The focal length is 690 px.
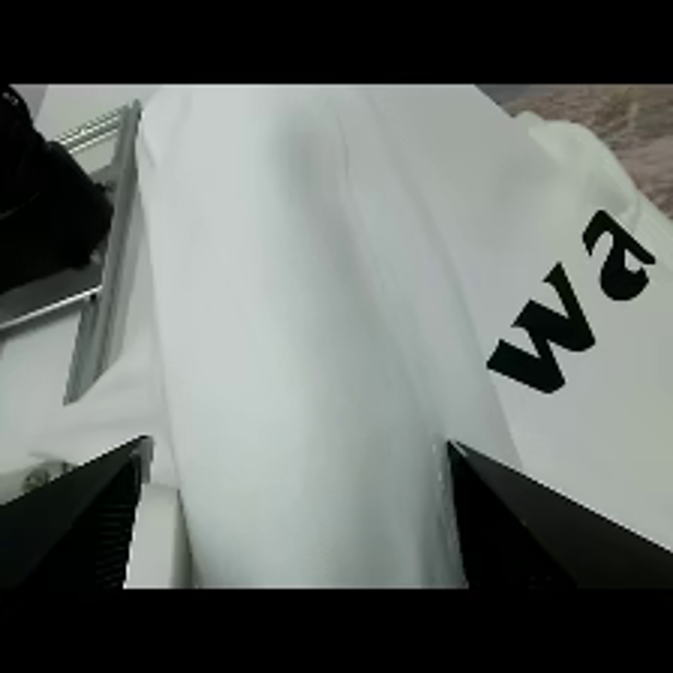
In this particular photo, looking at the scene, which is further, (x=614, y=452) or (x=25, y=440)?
(x=25, y=440)

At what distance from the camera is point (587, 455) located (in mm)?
338

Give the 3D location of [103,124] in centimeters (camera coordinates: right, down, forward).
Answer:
(-22.4, -29.4, 81.9)

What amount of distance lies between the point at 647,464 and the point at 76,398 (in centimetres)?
40.7

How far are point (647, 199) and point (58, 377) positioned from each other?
0.453 metres

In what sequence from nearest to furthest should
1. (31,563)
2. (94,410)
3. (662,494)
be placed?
1. (31,563)
2. (662,494)
3. (94,410)

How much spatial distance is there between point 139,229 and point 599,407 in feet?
1.541

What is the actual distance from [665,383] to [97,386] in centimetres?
37.6

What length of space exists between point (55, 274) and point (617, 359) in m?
0.494

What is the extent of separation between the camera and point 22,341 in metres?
0.632

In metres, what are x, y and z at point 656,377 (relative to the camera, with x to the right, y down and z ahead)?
(0.183, 0.003, 0.347)

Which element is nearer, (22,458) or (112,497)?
(112,497)

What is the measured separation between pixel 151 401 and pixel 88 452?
55 millimetres

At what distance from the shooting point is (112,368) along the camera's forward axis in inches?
20.79

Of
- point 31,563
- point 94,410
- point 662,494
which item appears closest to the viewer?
point 31,563

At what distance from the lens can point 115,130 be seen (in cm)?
80.7

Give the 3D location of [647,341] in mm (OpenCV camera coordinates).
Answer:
(186, -16, 361)

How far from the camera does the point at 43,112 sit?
0.915 m

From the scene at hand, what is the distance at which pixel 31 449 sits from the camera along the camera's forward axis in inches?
20.12

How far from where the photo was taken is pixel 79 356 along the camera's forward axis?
0.577 meters

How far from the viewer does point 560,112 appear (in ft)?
1.629

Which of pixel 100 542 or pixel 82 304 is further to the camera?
pixel 82 304

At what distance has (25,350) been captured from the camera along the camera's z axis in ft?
2.039
